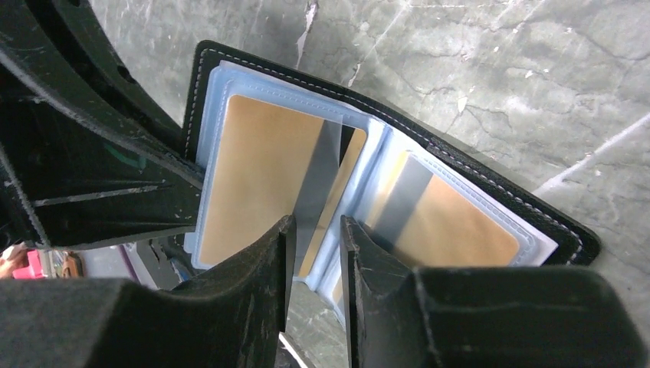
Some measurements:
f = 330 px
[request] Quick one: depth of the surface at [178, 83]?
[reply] 25.7 cm or so.
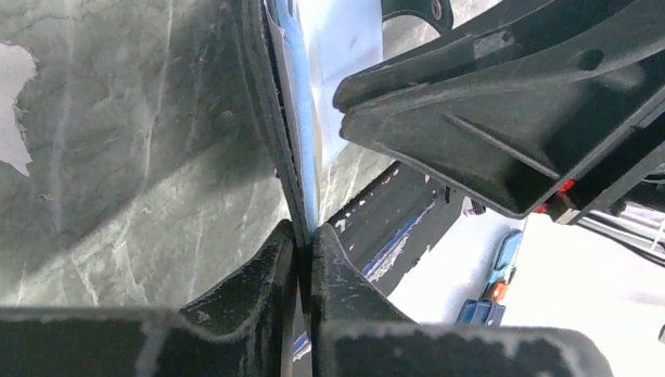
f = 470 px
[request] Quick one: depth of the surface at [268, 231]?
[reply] 22.0 cm or so.
